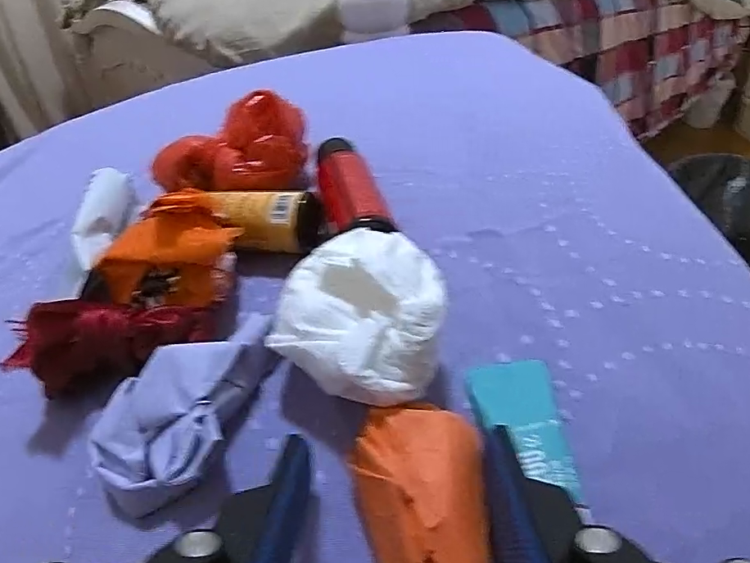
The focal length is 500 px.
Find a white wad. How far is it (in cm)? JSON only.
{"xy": [364, 317], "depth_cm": 12.5}
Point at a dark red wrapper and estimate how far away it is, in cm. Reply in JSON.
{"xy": [94, 342], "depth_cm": 13.9}
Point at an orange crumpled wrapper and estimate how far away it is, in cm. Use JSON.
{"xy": [426, 510], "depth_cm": 10.3}
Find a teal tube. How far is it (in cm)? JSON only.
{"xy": [532, 419], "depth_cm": 12.8}
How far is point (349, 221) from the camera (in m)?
0.16
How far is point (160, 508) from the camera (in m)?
0.12
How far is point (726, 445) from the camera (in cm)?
12.0
